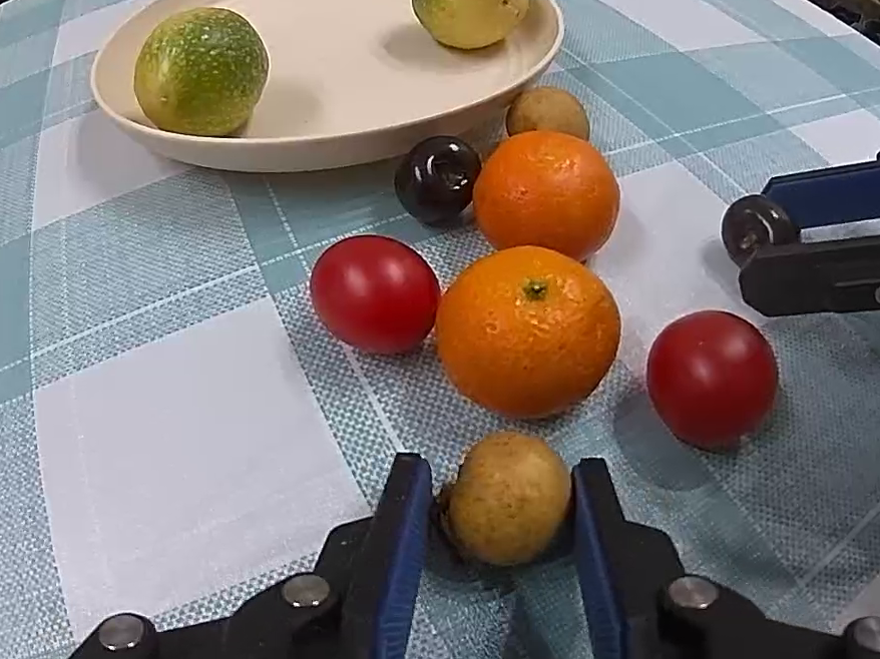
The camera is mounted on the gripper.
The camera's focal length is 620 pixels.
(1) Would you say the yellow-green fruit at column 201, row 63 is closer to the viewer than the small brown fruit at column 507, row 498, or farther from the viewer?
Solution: farther
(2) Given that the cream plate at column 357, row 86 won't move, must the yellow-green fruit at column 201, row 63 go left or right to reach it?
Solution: right
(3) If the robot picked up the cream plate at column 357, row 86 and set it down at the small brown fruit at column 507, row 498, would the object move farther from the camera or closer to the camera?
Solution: closer
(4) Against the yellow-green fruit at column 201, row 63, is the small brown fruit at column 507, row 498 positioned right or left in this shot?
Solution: right
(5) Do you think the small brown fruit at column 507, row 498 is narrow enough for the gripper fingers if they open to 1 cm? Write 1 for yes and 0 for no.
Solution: 0
